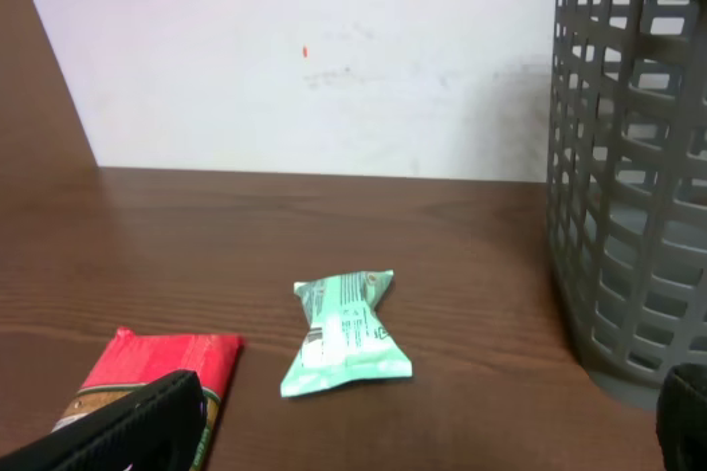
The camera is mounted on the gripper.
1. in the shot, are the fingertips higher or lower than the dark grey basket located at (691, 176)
lower
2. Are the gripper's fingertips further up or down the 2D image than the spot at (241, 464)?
up
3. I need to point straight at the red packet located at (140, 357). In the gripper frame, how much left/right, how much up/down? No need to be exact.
left 7 inches; down 5 inches
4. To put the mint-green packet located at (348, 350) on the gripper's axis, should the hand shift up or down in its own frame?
down
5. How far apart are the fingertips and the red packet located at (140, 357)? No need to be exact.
11 inches
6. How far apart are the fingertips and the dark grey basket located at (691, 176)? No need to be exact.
7 inches
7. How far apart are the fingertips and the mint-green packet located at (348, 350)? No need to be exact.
8 inches
